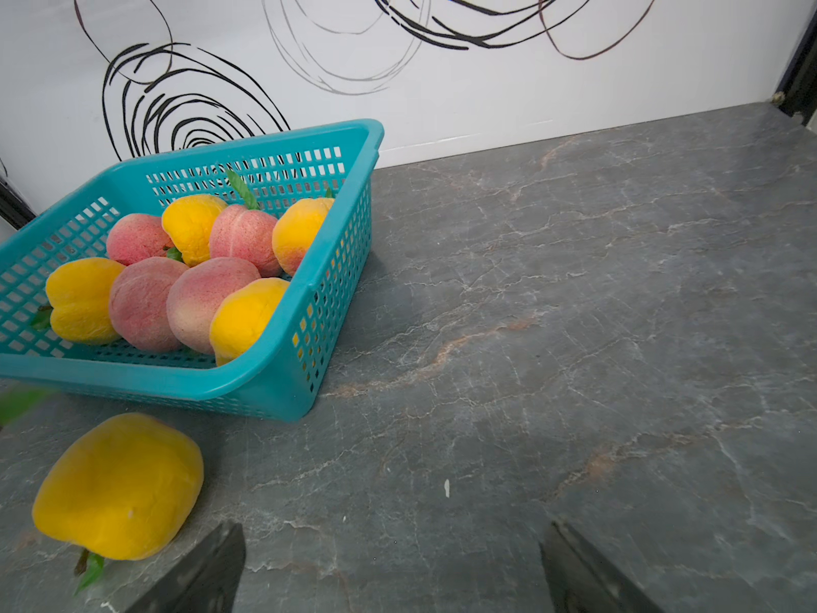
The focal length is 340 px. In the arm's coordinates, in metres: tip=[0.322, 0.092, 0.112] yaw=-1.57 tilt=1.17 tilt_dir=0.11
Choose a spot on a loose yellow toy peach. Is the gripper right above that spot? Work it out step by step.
Loose yellow toy peach: at (119, 486)
Going straight down, the gripper lands at: (458, 556)
Error right in the image ≈ -0.167 m
Error up in the image ≈ 0.024 m
Image right, in the arm's axes = (cos(yaw), sin(yaw)) = (cos(-1.57), sin(-1.57)) = (0.001, -1.000)
Image up, in the arm's axes = (-sin(yaw), cos(yaw)) = (1.000, 0.001)
Move = error right × image right + error up × image up = -0.167 × (0.001, -1.000) + 0.024 × (1.000, 0.001) = (0.024, 0.167) m
New position = tip + move = (0.322, 0.092) + (0.024, 0.167) = (0.346, 0.259) m
Distance to move = √(0.024² + 0.167²) = 0.169 m
Lined up (within 0.02 m)? 0.169 ≥ 0.02, so no
